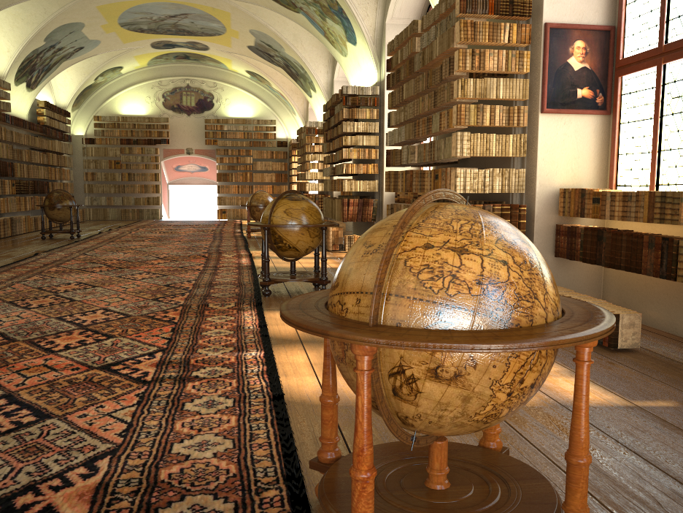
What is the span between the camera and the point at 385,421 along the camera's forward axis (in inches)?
89.7

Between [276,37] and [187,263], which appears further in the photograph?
[276,37]

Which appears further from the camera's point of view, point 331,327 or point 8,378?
point 8,378

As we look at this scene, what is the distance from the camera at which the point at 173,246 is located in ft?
53.0

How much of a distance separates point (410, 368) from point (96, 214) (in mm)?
30317

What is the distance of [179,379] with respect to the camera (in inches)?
190

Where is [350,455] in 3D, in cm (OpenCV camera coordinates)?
(4, 90, 292)

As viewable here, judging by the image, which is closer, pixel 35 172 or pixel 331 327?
pixel 331 327

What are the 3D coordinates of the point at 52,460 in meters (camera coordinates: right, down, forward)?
(-1.51, 1.07, 3.36)

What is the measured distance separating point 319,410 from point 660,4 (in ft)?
18.3

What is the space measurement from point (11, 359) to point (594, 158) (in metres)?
6.49

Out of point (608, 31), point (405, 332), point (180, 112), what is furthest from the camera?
point (180, 112)

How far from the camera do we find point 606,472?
3311 mm

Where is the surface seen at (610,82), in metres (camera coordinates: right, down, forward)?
(3.11, -2.01, 7.53)

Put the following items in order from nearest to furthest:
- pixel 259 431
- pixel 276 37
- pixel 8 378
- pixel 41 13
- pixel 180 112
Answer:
1. pixel 259 431
2. pixel 8 378
3. pixel 41 13
4. pixel 276 37
5. pixel 180 112

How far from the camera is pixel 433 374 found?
215 cm

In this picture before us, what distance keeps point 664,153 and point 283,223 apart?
15.1ft

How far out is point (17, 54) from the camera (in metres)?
20.8

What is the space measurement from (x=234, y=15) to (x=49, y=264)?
1250 cm

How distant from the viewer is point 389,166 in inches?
424

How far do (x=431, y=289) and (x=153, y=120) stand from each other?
30.5 m

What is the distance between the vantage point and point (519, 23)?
733 centimetres

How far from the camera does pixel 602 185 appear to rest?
7.70 meters
